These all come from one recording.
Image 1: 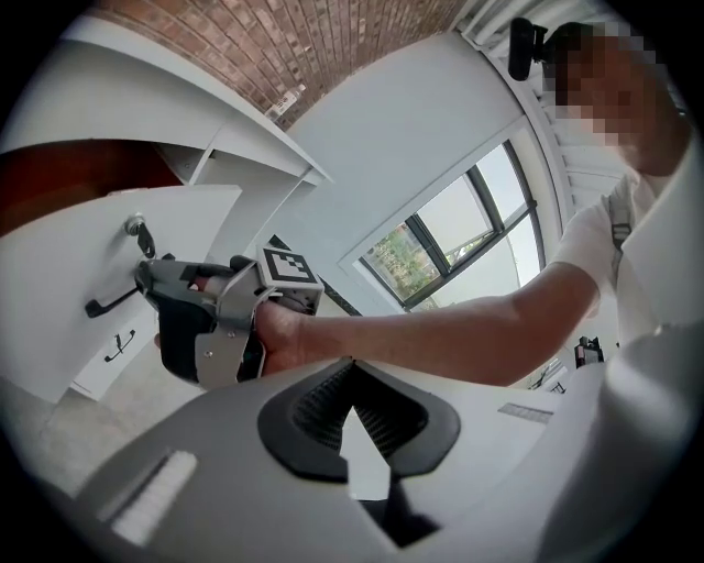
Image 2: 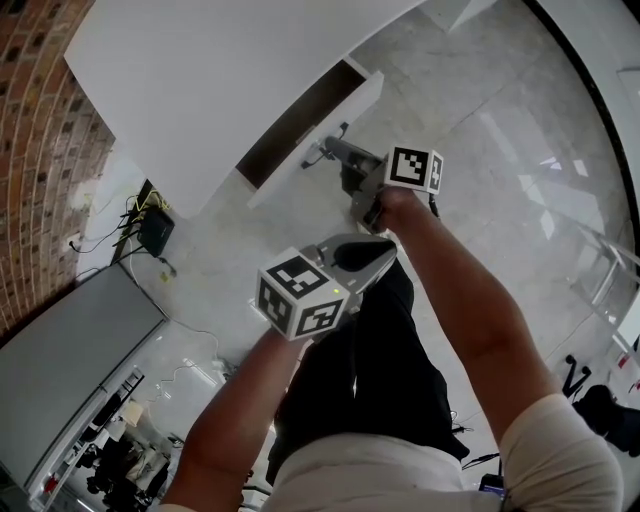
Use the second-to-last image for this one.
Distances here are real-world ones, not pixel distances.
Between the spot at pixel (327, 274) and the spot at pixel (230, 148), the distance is 131.3 cm.
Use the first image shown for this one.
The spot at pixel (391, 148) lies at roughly 104.8 cm from the camera.
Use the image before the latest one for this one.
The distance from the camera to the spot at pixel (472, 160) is 104.0 cm.
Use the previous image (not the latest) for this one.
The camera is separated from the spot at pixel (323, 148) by 105.2 cm.
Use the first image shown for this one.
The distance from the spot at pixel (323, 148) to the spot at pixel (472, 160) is 122.9 cm.
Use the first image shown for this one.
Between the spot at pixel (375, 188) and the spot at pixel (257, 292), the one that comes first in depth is the spot at pixel (257, 292).
